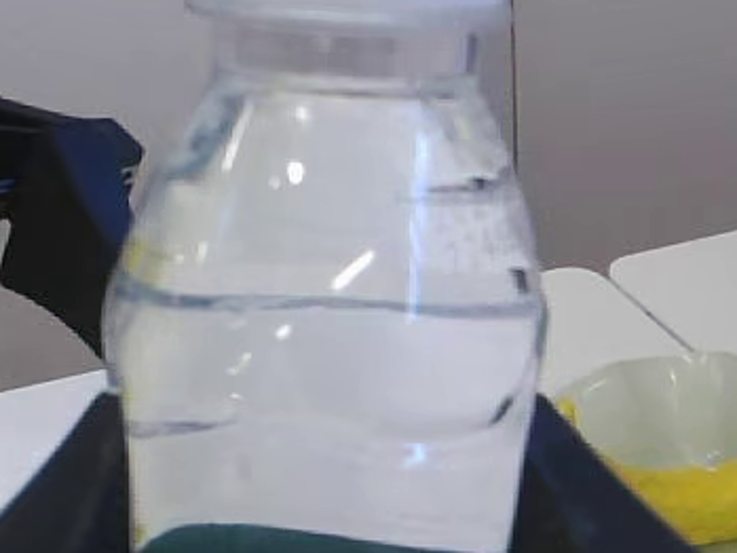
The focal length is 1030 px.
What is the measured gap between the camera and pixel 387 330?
9.2cm

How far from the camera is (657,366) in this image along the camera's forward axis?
2.258 feet

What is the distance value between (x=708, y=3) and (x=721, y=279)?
0.712 metres

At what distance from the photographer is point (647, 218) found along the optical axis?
5.323 ft

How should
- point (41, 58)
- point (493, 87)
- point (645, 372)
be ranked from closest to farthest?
point (645, 372), point (41, 58), point (493, 87)

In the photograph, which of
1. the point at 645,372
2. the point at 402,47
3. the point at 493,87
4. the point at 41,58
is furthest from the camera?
the point at 493,87

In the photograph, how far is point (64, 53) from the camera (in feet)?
4.093

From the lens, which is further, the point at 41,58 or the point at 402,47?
the point at 41,58

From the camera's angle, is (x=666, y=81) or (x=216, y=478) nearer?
(x=216, y=478)

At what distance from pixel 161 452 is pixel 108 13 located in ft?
4.030

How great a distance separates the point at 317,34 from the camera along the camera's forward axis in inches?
3.54

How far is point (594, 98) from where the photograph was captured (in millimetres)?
1512

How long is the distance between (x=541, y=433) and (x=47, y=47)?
48.88 inches

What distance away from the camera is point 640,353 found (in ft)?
2.611

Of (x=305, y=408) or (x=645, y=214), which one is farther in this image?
(x=645, y=214)

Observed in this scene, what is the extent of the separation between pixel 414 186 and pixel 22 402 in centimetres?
78.1

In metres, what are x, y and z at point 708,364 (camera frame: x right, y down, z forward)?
(0.218, 0.055, 0.687)

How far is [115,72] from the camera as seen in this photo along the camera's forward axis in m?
1.272

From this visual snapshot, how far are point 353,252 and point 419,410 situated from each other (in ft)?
0.050

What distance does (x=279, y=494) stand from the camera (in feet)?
0.308

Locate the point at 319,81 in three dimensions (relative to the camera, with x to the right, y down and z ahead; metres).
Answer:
(-0.004, -0.018, 0.092)

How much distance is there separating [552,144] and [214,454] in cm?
148.8

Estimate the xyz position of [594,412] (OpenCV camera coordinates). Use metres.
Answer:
(0.141, 0.085, 0.668)
